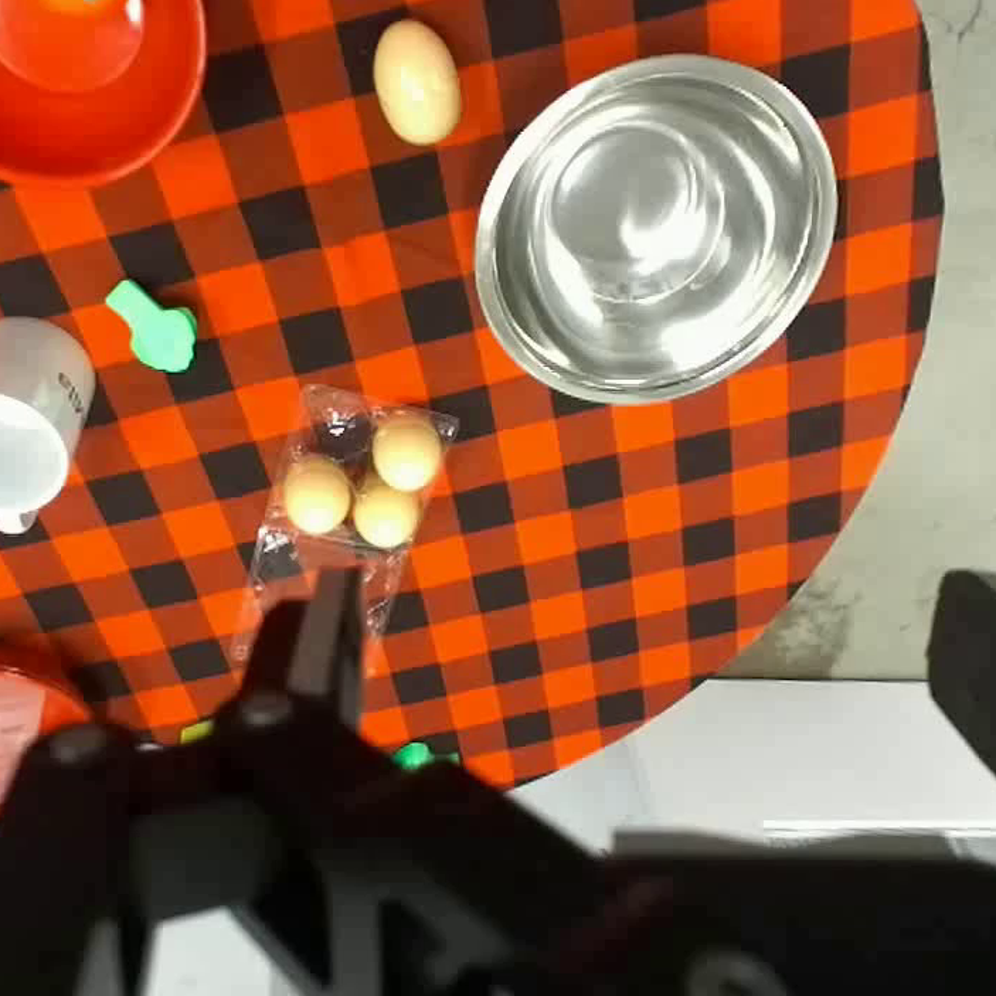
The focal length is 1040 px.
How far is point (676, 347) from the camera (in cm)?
67.1
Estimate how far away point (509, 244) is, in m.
0.623
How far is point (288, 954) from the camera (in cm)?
11.0
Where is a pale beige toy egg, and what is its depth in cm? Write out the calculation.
Position in the image: (411, 65)
Endpoints: (375, 92), (455, 72)
Size in pixels = sqrt((455 - 375)^2 + (92 - 72)^2) = 82 px
Real size ≈ 4.4 cm
Distance from the camera = focal length * real size / size in pixels = 1040 * 4.4 / 82 = 55.8 cm
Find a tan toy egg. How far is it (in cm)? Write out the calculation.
Position in the image: (405, 445)
Endpoints: (406, 415), (406, 490)
Size in pixels = 490 - 415 = 75 px
Real size ≈ 5.0 cm
Distance from the camera = focal length * real size / size in pixels = 1040 * 5.0 / 75 = 69.3 cm
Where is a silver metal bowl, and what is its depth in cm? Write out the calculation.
Position in the image: (656, 218)
Endpoints: (478, 229), (833, 229)
Size in pixels = 833 - 478 = 355 px
Real size ≈ 20.7 cm
Distance from the camera = focal length * real size / size in pixels = 1040 * 20.7 / 355 = 60.6 cm
